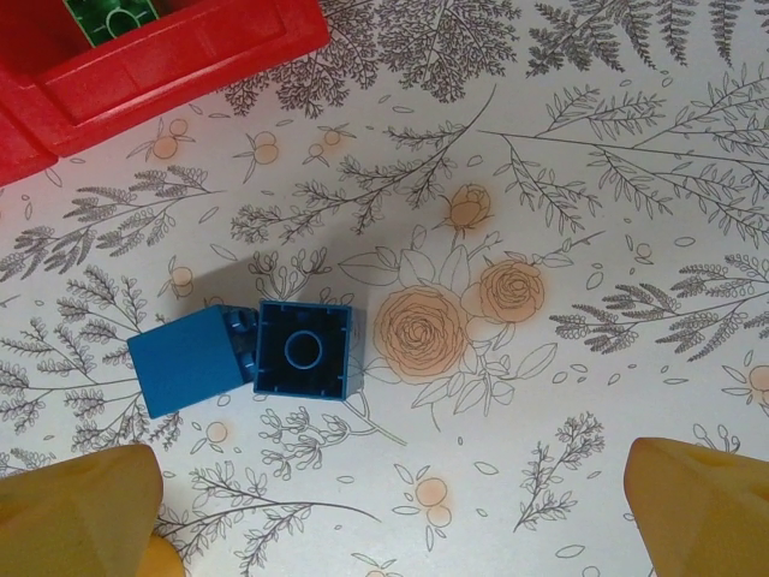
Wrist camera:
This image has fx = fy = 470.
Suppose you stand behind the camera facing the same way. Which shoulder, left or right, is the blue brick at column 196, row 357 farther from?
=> right
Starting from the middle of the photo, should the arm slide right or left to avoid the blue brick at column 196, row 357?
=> right
